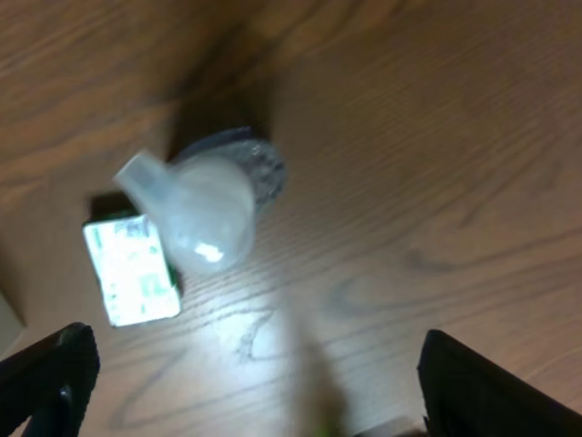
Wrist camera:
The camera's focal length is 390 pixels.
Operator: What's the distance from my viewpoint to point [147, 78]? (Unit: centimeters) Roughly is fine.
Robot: around 27 centimeters
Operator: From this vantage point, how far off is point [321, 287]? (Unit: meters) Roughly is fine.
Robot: around 0.35 meters
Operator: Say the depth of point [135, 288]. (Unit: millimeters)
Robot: around 292 millimeters
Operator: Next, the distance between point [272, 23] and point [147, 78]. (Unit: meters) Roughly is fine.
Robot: around 0.10 meters
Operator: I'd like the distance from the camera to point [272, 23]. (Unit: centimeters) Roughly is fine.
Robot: around 28 centimeters
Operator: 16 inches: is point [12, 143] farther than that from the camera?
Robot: no
